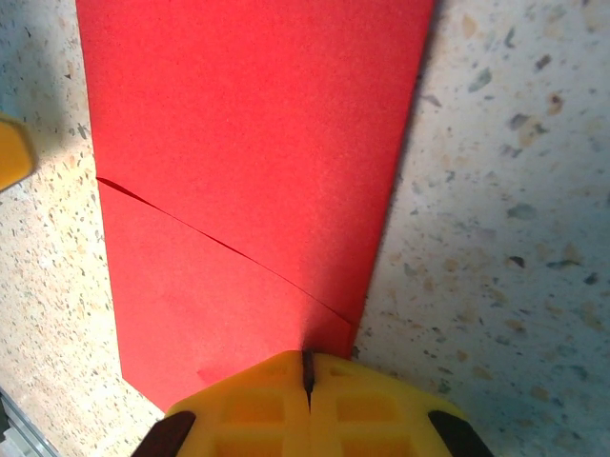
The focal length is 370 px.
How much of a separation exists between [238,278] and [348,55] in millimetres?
59

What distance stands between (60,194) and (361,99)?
0.125 m

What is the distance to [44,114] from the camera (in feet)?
0.410

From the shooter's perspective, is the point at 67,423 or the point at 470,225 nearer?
the point at 470,225

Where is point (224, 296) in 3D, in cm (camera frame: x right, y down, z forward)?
(-2.2, 1.8, 10.3)

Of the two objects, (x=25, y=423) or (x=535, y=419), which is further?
(x=25, y=423)

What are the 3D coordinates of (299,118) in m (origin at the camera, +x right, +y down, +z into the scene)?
(-0.001, -0.022, 0.071)

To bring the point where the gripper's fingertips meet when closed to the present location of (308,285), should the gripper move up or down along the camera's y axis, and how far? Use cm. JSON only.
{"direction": "up", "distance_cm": 2.3}

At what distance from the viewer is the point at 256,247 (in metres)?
0.089

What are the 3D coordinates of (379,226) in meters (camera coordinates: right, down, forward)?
(0.014, -0.001, 0.070)

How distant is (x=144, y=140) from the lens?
0.100 m

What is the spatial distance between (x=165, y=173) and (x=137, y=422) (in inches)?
5.10

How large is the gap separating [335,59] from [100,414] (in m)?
0.212

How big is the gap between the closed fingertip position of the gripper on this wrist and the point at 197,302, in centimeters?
4.0

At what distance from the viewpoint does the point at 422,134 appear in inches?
2.40

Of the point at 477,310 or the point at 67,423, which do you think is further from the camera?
the point at 67,423

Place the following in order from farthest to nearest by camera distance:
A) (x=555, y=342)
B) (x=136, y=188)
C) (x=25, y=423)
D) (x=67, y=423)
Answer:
(x=25, y=423), (x=67, y=423), (x=136, y=188), (x=555, y=342)

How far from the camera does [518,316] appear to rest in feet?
0.203

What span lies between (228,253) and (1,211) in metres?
0.151

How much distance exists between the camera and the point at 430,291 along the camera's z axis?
0.069 metres

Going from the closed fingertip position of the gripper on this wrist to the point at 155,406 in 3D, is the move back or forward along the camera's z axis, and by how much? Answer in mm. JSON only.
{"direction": "forward", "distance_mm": 58}

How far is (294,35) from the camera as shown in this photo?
6.6 cm

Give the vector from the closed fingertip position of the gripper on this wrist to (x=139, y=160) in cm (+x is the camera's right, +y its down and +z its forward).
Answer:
(-4.8, -5.5, 1.1)

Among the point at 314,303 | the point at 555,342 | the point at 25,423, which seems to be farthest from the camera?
the point at 25,423

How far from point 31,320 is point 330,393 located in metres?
0.208

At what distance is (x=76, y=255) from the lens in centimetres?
14.7

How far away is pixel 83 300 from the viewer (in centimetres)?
15.7
